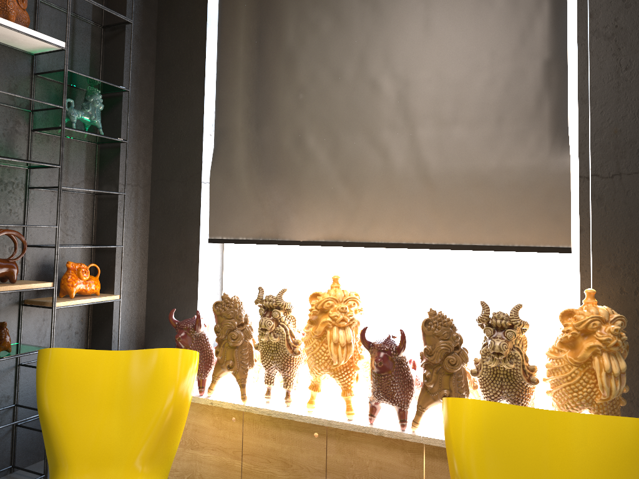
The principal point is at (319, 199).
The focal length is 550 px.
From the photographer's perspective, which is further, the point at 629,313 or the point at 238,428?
the point at 238,428

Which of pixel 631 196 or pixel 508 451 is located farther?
pixel 631 196

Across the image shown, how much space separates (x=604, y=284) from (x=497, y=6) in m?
1.53

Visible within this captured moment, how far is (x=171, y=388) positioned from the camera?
2207mm

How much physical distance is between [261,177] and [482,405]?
2.20 meters

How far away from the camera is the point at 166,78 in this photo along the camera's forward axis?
3.88m

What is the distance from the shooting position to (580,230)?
271 centimetres

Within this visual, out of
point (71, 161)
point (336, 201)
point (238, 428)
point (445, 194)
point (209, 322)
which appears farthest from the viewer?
point (209, 322)

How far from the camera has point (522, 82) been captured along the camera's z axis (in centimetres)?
287

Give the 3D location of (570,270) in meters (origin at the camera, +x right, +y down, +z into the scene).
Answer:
(1.35, 0.38, 2.97)

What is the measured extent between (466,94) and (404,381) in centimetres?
154

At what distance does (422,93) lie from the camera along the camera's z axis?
3094 mm

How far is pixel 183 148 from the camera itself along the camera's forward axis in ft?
12.4

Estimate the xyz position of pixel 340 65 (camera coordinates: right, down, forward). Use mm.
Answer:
(126, -803, 3314)

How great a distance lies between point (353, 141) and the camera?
10.7 feet

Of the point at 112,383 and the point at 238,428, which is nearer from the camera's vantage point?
the point at 112,383

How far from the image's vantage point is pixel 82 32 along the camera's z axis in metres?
3.58

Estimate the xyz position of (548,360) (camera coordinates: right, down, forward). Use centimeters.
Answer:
(90, 63, 217)

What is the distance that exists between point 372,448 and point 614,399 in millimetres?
1012

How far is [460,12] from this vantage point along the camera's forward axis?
3.03m

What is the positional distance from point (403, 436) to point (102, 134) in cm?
249

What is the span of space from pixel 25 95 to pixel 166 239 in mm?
1243

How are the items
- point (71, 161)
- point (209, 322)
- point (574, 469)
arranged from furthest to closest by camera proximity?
point (209, 322), point (71, 161), point (574, 469)
